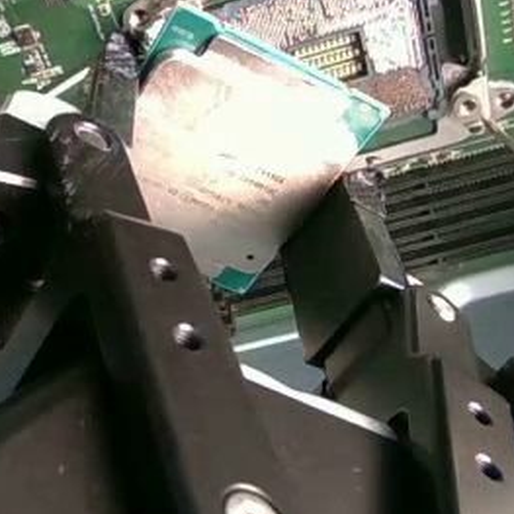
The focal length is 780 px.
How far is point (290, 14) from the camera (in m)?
0.21
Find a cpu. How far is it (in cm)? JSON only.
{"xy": [241, 159], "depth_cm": 14.2}
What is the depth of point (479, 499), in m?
0.08
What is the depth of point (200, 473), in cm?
6.6
